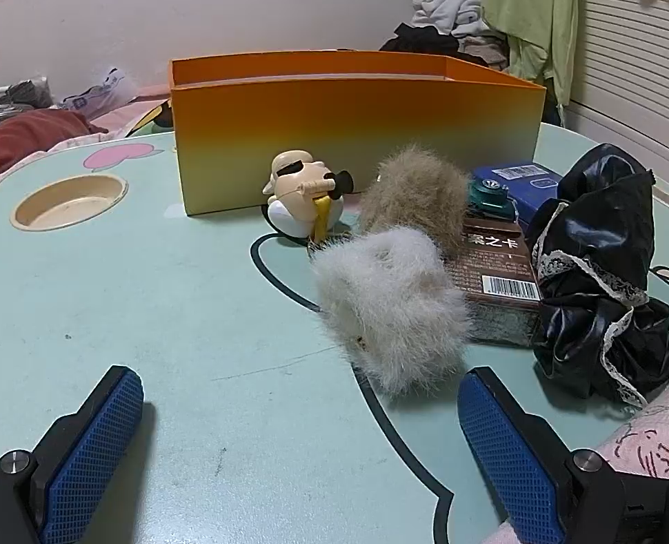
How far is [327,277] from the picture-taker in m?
0.126

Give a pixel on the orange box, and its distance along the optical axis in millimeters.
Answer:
[356,133], 208 millimeters

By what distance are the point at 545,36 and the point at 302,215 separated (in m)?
1.201

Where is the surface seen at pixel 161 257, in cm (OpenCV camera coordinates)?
(-7.7, -0.6, 17.8)

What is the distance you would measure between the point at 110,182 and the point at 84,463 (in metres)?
0.225

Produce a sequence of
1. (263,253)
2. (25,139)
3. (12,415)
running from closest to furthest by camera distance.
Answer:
(12,415)
(263,253)
(25,139)

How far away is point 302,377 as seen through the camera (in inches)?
5.05

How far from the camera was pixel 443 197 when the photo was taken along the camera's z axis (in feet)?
0.478

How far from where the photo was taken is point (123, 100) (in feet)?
3.978

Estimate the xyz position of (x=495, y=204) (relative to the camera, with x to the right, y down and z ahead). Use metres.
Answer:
(0.075, -0.031, 0.185)

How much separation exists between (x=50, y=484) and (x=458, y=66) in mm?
378

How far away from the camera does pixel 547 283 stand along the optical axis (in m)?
0.133

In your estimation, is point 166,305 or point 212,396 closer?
point 212,396

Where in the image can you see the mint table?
(25, 347)

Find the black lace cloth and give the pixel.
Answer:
(604, 292)

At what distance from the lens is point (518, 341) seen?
14.3 centimetres

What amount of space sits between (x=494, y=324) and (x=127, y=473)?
12.5 centimetres

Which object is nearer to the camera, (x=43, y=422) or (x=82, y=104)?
(x=43, y=422)

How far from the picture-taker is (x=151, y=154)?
286 mm

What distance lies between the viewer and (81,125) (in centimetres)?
86.0
